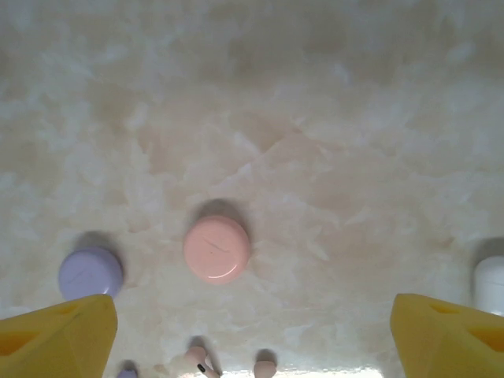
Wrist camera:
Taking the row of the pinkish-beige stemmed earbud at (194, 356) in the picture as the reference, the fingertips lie above it.
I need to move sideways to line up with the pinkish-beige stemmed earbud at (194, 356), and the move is 4.3 cm to the left.
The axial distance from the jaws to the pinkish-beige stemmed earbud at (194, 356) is 8.6 cm.
